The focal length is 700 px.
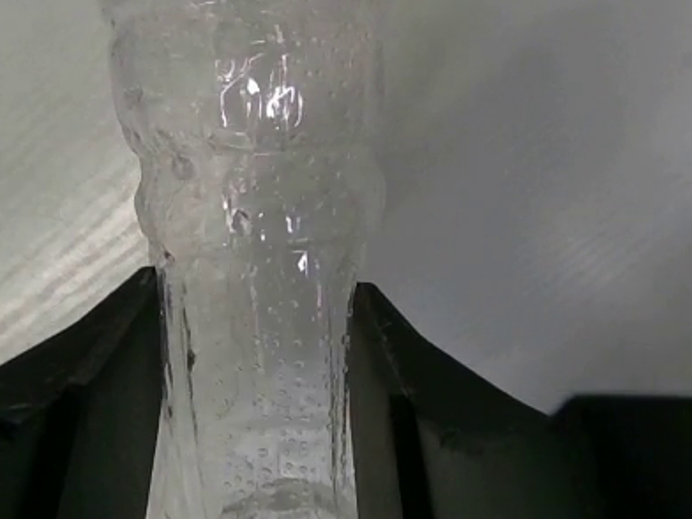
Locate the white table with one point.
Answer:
(639, 138)

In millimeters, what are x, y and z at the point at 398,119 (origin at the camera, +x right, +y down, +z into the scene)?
(17, -46, 225)

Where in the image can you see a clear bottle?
(253, 228)

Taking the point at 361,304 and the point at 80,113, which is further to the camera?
the point at 80,113

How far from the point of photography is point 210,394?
0.15m

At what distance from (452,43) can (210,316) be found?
0.13 meters

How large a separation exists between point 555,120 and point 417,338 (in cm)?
14.3

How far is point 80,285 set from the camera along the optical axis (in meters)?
0.23

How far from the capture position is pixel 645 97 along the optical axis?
228 mm

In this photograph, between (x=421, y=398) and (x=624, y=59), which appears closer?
(x=421, y=398)

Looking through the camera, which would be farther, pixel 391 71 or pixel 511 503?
pixel 391 71

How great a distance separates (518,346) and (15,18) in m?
0.20

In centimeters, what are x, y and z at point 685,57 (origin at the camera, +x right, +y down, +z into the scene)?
(10.8, -6.5, 22.6)

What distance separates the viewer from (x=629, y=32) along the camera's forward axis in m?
0.22

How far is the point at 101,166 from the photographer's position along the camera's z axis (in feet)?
0.73

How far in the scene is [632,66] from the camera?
0.741 feet

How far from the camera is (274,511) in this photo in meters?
0.15

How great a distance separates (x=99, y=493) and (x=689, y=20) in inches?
8.74

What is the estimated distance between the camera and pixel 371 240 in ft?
0.75
